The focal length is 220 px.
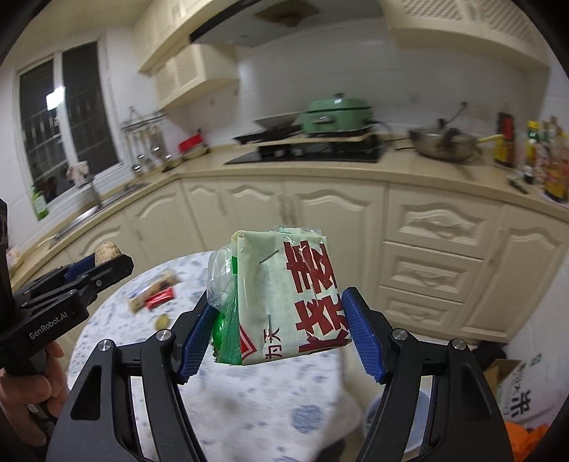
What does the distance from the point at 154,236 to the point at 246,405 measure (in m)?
1.256

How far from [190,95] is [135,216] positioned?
0.997 metres

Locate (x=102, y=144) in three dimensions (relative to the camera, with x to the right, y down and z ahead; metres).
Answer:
(-1.444, -0.729, 1.247)

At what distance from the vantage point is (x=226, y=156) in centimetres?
133.5

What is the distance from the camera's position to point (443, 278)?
0.638m

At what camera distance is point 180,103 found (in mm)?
1500

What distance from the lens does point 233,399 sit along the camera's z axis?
222 mm

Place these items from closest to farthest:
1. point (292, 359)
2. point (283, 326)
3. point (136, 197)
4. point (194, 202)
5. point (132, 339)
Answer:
point (283, 326) → point (292, 359) → point (132, 339) → point (136, 197) → point (194, 202)

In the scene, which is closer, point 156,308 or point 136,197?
point 156,308

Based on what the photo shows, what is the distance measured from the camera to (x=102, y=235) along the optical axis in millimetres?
935

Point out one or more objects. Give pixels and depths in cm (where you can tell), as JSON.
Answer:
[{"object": "table", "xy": [249, 402], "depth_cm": 21.9}, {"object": "small brown scrap", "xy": [163, 322], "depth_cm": 34.1}, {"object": "cardboard box", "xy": [504, 369]}]

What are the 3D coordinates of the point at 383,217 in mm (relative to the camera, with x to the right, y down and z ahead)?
(349, -55, 680)

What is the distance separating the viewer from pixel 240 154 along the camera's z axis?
4.075ft

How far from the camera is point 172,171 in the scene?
1.402 meters

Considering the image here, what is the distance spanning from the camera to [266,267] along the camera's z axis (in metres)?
0.107

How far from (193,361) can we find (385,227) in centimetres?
74.1

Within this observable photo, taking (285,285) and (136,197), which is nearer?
(285,285)

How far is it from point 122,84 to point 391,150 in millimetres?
2009
